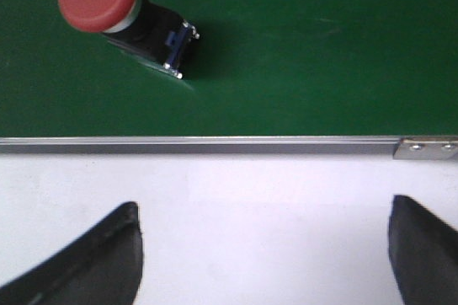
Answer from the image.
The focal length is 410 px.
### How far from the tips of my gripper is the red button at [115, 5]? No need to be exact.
Approx. 12 centimeters

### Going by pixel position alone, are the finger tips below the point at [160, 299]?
No

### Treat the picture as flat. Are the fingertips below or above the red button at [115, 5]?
Below

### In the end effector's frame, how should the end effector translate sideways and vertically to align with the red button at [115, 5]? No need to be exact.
6 centimeters to the left, then 5 centimeters up

